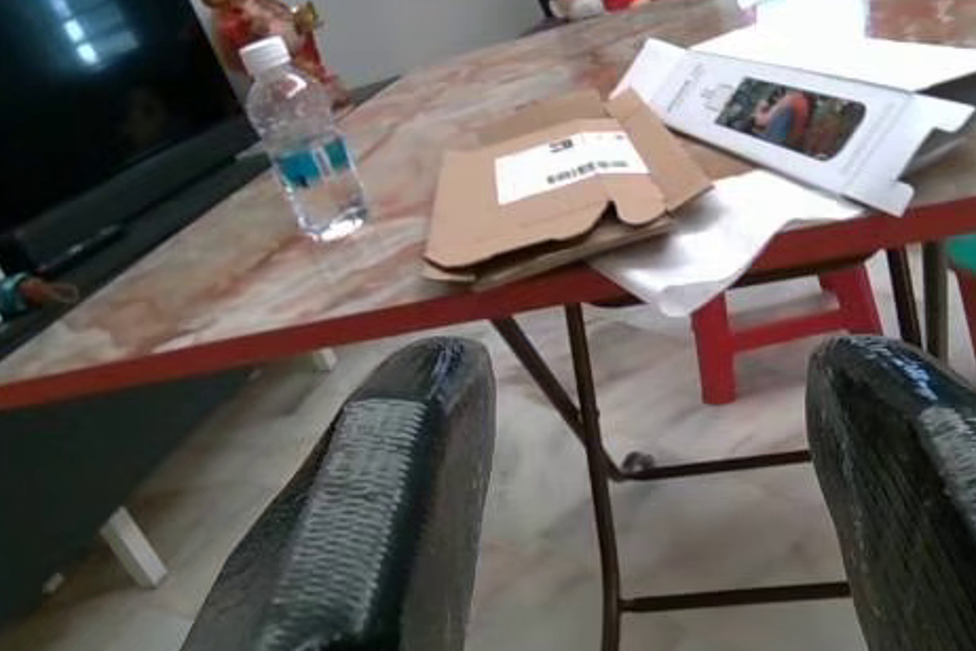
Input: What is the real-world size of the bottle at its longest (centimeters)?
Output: 13.8 cm.
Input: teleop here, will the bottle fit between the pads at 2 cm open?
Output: No.
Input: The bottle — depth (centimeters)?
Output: 56.0 cm.
